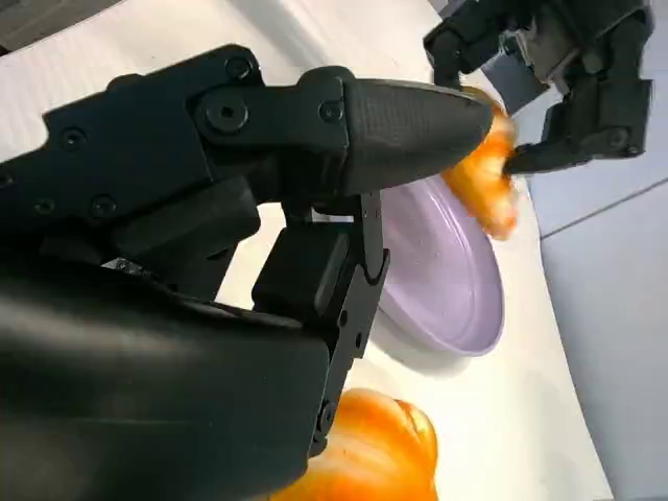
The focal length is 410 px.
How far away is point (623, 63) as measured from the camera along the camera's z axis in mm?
219

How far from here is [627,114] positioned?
22.2 centimetres

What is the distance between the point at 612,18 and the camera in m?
0.212

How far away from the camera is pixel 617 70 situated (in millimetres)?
221

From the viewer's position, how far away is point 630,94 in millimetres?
221

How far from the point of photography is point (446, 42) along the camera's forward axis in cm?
26.0
